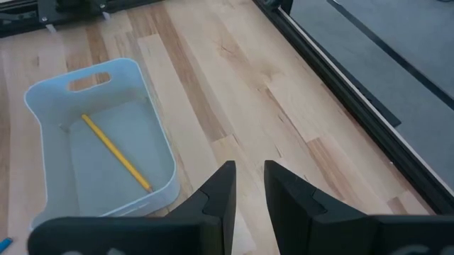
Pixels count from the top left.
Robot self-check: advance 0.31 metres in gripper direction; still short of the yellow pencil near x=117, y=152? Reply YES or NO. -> NO
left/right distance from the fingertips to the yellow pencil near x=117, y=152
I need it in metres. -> left: 0.165
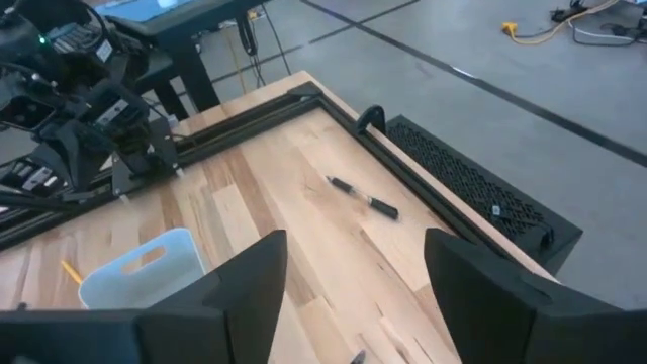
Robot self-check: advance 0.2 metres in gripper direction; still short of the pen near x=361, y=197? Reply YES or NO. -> YES
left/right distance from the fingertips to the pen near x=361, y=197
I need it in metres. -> right: 0.045
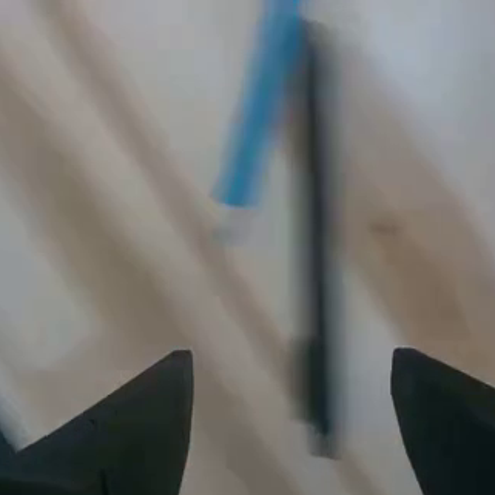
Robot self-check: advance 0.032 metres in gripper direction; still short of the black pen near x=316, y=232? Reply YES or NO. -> YES
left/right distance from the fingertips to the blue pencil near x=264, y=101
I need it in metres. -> left: 0.004
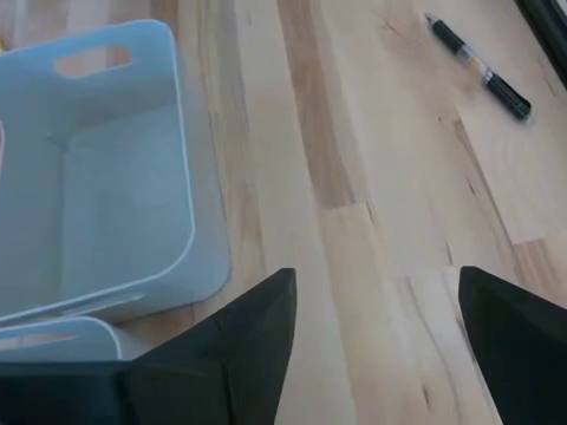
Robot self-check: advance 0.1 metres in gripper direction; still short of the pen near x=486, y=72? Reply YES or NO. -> YES
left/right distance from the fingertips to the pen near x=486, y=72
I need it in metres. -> right: 0.115
